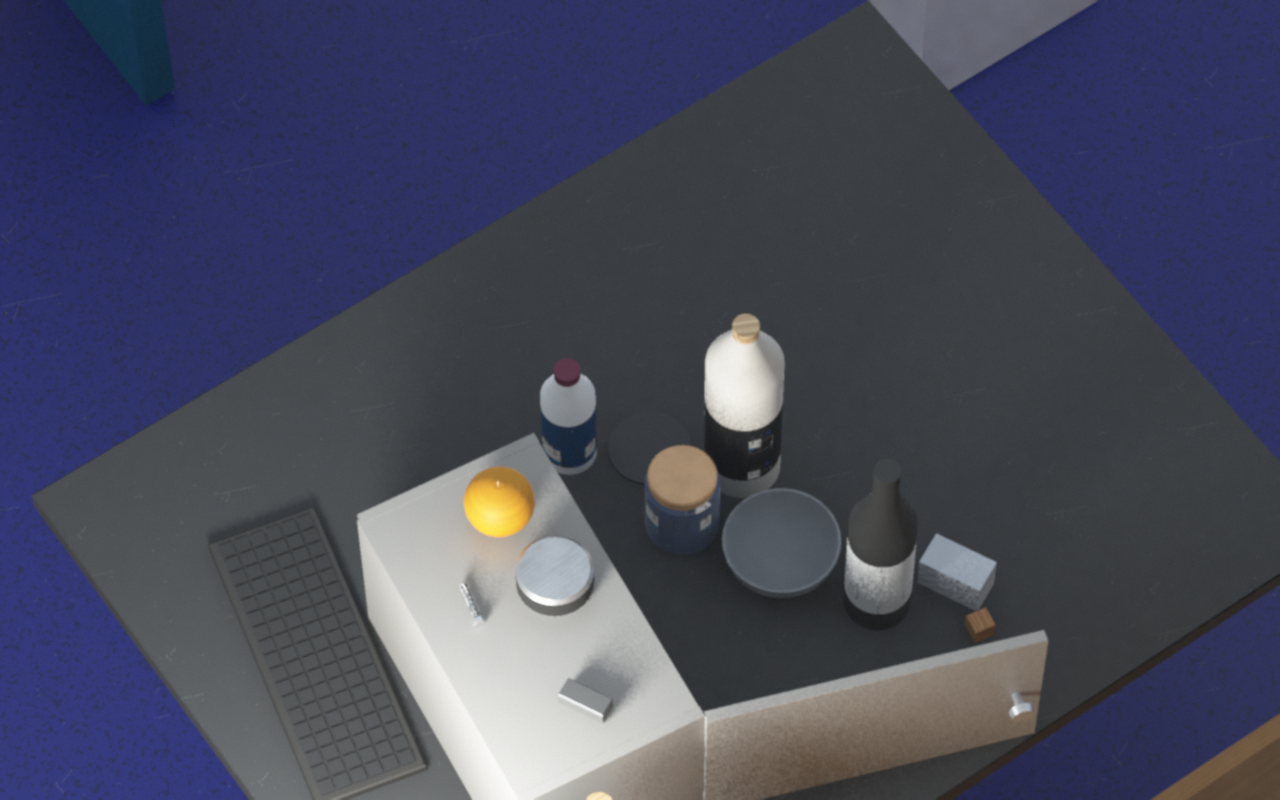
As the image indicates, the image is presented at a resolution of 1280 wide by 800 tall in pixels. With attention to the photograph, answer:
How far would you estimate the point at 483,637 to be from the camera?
5.093 metres

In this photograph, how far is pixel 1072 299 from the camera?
5.572m

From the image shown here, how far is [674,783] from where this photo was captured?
16.885 feet

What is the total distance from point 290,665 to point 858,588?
64.5cm

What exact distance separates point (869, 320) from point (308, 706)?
0.822 metres

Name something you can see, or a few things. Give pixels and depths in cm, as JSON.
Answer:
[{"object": "block", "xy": [585, 700], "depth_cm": 503.2}, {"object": "bowl", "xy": [781, 542], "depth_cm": 540.4}]

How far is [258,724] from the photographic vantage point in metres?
5.295

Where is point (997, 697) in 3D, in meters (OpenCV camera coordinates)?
(0.392, 0.326, 5.177)

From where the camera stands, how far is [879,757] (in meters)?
5.230

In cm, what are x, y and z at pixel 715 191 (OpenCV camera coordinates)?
(9.0, -25.0, 565.1)

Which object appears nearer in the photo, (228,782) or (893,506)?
(893,506)

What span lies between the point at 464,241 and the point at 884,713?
2.817 feet

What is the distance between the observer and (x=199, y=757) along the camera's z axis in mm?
6166

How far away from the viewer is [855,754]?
17.082ft

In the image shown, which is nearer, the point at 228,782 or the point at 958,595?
the point at 958,595

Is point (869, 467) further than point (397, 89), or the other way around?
point (397, 89)

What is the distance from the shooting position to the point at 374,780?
524.4 centimetres

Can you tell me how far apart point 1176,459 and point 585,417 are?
69.2 cm
